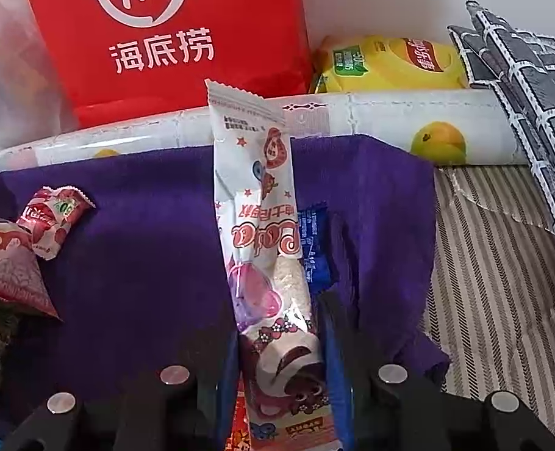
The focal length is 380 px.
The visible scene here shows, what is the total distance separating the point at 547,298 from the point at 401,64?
0.221 metres

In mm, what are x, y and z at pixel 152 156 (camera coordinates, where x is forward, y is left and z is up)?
(257, 90, 49)

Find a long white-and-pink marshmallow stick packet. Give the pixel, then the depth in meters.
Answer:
(261, 224), 0.108 meters

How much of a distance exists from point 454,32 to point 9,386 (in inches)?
18.55

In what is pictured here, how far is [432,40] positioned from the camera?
0.331 meters

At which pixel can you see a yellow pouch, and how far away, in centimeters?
(389,65), 28.7 centimeters

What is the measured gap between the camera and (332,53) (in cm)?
30.2

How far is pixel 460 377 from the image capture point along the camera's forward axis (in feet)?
0.509

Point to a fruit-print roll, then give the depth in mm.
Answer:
(407, 132), 235 mm

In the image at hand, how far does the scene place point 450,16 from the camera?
0.311 m

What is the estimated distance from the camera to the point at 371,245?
18.2 centimetres

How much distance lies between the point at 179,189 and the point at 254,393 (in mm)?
187

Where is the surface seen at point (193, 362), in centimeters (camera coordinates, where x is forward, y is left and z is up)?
(8.4, 2.0, -3.3)

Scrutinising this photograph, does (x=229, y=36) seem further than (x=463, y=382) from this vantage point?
Yes

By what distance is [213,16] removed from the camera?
0.240 meters

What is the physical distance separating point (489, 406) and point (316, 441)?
0.063 m

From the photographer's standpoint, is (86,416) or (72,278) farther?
(72,278)

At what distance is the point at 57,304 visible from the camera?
0.691ft

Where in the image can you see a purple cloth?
[139, 236]

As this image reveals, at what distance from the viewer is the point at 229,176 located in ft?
0.354

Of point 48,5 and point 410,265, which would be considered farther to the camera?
point 48,5
